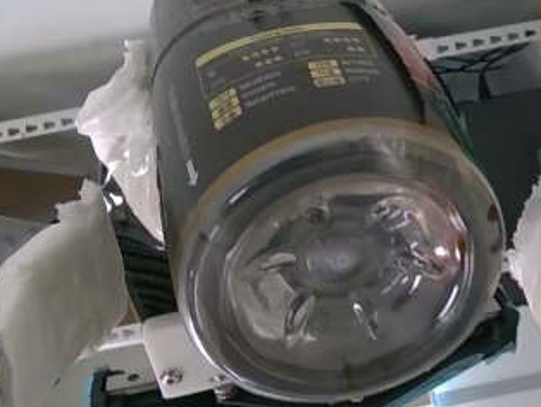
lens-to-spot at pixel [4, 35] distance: 103.6 cm.
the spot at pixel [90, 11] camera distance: 99.6 cm.
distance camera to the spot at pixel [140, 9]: 101.7 cm.
